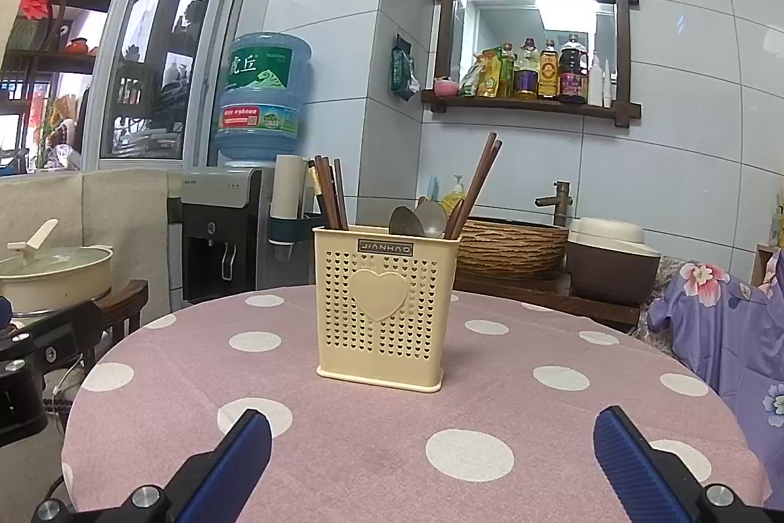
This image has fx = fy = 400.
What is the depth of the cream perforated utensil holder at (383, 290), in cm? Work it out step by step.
Real size ≈ 12.9 cm
Edge pixels: (317, 299), (447, 315)
Apparent size = √((447 − 317)² + (315 − 299)²) = 131 px
Depth = focal length × real size ÷ apparent size = 400 × 12.9 ÷ 131 = 39.4 cm
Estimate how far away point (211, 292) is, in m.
1.074
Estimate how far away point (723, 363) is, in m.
0.703
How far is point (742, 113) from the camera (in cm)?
97.8
